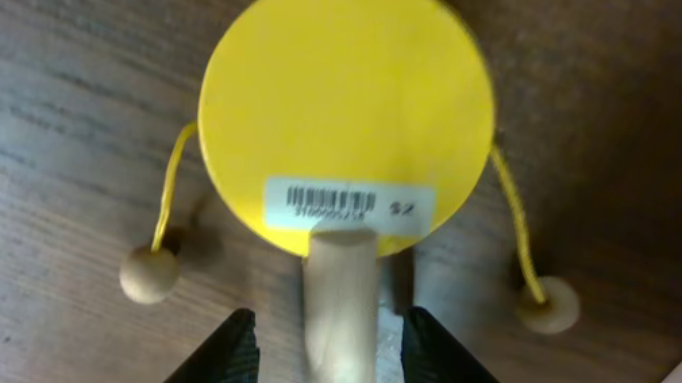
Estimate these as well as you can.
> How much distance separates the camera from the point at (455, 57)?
6.8 centimeters
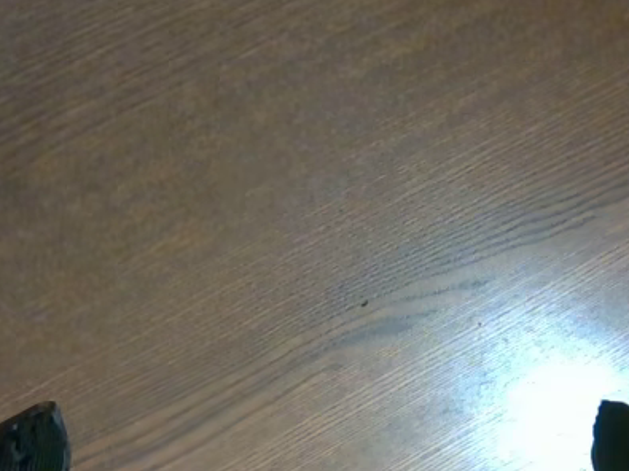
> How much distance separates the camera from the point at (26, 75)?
25.2 centimeters
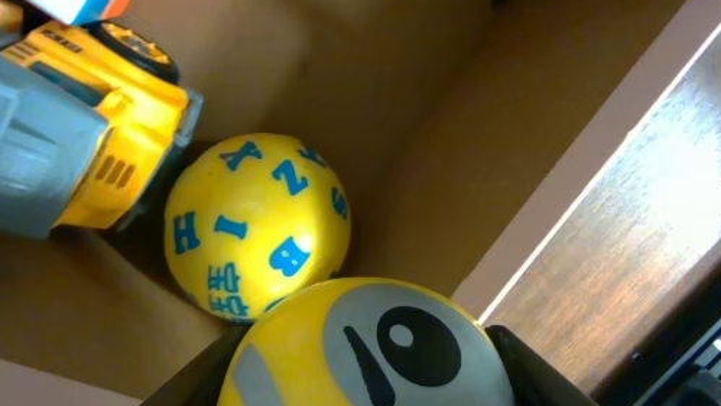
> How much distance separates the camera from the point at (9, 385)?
10.6 centimeters
